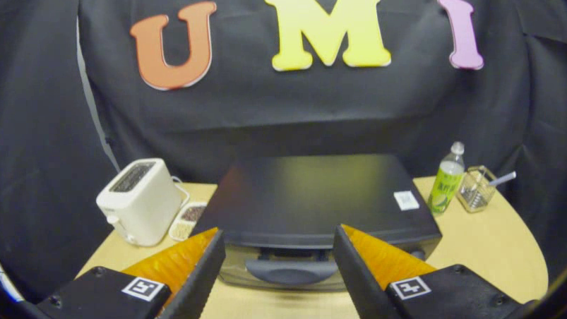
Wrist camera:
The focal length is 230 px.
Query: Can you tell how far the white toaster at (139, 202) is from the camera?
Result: approximately 0.416 m
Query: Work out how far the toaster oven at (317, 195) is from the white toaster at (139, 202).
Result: approximately 0.374 m
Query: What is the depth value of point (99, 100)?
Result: approximately 0.641 m
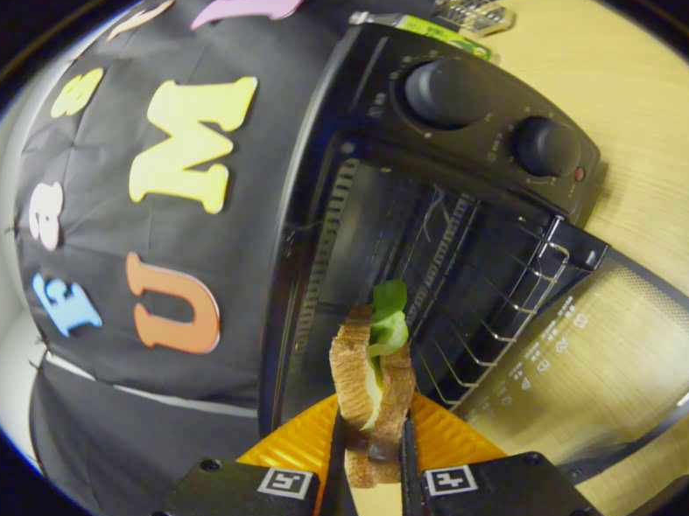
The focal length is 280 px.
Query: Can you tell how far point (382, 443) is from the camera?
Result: approximately 0.092 m
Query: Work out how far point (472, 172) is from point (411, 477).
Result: approximately 0.141 m
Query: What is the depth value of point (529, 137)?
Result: approximately 0.102 m
